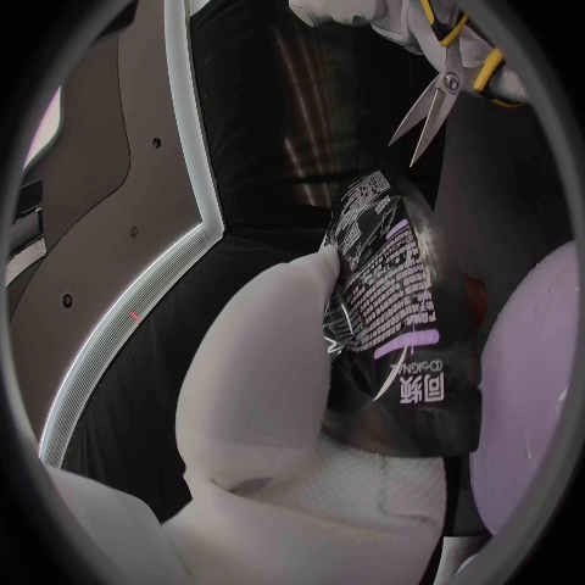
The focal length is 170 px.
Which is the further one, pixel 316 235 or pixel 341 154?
pixel 316 235

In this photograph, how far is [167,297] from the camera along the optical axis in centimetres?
106.2

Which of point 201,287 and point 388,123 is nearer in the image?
point 388,123

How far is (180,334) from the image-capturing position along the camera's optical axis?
0.829 m

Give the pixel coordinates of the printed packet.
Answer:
[390,306]

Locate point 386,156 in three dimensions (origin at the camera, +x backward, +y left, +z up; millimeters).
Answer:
(-744, -542, 633)

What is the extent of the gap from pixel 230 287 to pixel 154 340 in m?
0.596

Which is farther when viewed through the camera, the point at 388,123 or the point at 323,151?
the point at 323,151

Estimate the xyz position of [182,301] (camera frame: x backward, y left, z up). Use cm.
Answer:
(-101.2, 79.2, -5.2)

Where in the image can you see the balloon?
(542,379)

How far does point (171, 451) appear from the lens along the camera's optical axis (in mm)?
444

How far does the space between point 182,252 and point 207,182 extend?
536 millimetres

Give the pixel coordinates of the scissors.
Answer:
(441,96)

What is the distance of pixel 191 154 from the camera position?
3.234 ft

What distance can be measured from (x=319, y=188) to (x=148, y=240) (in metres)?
1.271

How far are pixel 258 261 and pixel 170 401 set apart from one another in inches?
35.60

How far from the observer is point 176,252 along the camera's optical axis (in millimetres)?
1114

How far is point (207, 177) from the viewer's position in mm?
1183

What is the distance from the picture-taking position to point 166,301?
1037 mm

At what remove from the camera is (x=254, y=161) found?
1064 millimetres
